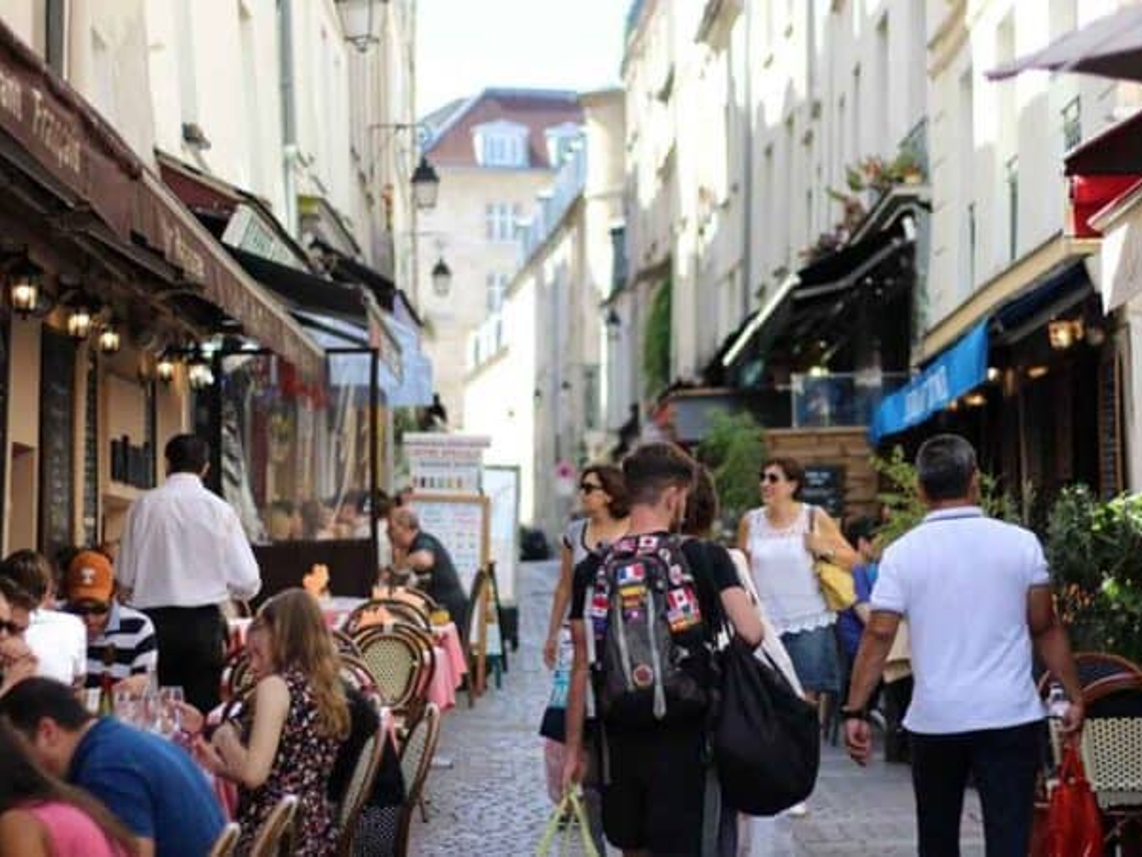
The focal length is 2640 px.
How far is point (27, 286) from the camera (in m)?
13.453
